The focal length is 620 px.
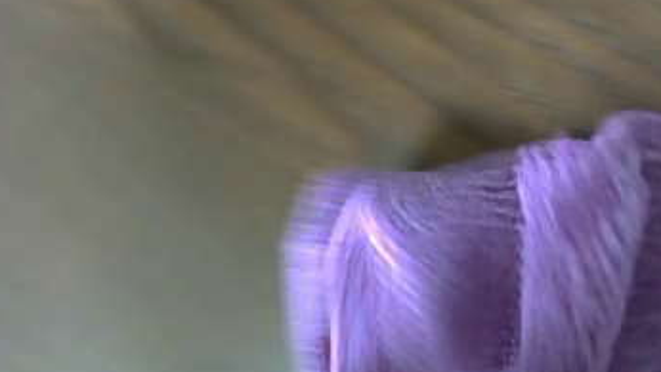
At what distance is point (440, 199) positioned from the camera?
0.13m

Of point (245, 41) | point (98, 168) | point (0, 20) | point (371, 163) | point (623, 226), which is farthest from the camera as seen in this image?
point (0, 20)

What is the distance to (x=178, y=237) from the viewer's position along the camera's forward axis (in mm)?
197

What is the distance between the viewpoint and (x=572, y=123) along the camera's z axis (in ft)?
0.47

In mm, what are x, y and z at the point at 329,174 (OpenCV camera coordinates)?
(1, -3, 173)

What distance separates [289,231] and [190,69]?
0.201 ft

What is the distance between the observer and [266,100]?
18.6 centimetres

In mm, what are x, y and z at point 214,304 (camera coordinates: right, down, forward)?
(-33, 35, 188)

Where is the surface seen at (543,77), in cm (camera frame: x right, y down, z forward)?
(5.2, -2.6, 14.6)

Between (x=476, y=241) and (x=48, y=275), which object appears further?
(x=48, y=275)

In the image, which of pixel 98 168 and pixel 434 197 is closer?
pixel 434 197

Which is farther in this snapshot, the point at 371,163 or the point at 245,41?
the point at 245,41

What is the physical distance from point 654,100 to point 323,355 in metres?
0.09

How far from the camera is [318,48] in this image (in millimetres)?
179

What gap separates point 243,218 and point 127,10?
0.08 m

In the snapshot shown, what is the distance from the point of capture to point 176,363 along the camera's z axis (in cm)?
19.4

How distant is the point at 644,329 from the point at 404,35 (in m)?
0.10

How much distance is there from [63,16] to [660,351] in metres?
0.21

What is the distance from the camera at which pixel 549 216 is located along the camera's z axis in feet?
0.38

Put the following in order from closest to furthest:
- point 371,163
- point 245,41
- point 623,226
point 623,226, point 371,163, point 245,41

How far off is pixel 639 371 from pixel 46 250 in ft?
0.63

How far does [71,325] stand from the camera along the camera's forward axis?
0.711ft

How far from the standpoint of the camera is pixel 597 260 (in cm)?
11.1
